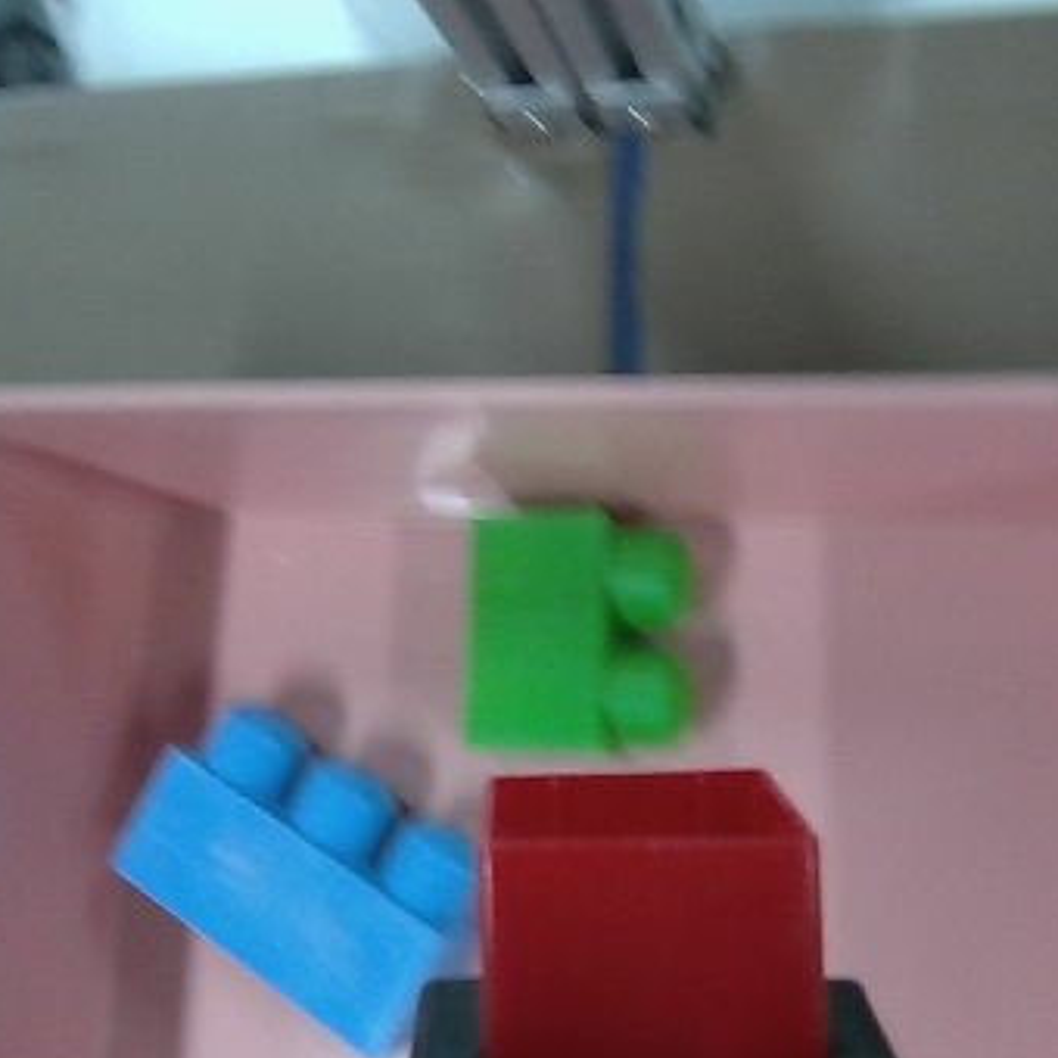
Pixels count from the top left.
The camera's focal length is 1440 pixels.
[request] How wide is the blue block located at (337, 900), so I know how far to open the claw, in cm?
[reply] It's about 6.0 centimetres across.
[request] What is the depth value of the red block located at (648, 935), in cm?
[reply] I'd say 13.4 centimetres.
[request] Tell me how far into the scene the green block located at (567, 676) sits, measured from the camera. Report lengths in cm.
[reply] Close to 37.9 centimetres.
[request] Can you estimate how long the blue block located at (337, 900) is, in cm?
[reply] I'd put the blue block located at (337, 900) at 9.9 centimetres.
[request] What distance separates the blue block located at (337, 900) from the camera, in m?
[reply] Somewhere near 0.387 metres.
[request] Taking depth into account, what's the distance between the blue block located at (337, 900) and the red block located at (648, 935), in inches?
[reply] My estimate is 10.6 inches.
